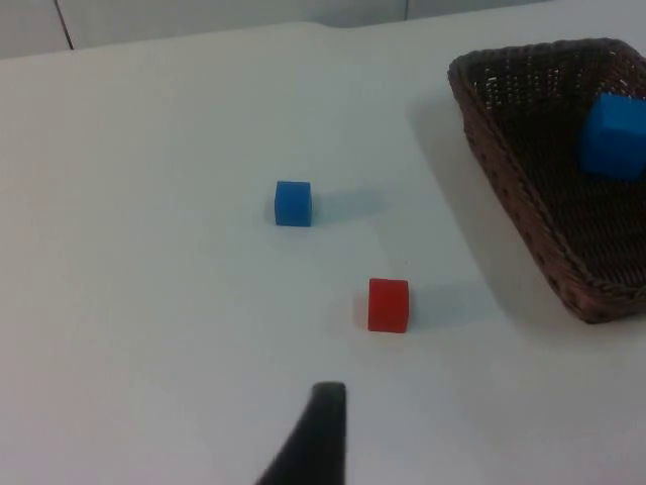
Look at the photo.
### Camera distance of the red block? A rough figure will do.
45cm or so.

